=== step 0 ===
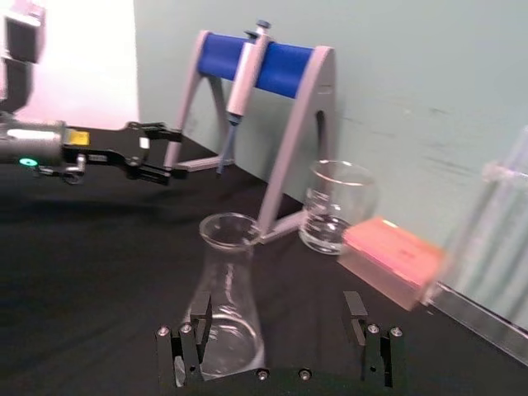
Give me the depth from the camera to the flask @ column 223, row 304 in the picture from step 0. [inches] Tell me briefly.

Roughly 9.2 inches.

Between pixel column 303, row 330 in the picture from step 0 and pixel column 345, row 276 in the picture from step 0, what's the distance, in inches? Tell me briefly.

Straight line: 4.7 inches.

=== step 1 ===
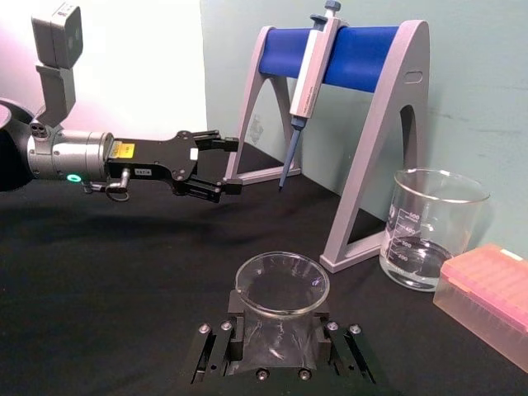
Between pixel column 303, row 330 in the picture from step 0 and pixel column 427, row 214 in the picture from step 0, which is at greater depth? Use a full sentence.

Pixel column 427, row 214 in the picture from step 0 is the more distant one.

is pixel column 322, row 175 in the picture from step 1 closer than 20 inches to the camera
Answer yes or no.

No

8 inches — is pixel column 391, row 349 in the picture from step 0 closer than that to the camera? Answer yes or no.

Yes

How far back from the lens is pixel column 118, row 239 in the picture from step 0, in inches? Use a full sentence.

The camera is 17.5 inches from pixel column 118, row 239 in the picture from step 0.

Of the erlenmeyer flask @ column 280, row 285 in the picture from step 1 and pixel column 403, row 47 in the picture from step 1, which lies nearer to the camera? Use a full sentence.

The erlenmeyer flask @ column 280, row 285 in the picture from step 1 is closer to the camera.

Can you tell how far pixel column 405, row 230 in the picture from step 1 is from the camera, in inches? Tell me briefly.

Close to 13.8 inches.

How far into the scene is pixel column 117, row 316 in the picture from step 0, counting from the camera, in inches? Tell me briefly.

Approximately 13.1 inches.

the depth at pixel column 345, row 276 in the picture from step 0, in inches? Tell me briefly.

Estimated at 17.2 inches.

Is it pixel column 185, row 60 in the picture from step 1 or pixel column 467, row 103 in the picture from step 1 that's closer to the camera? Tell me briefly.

Closer: pixel column 467, row 103 in the picture from step 1

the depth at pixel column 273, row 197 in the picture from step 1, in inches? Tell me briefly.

Looks like 22.6 inches.

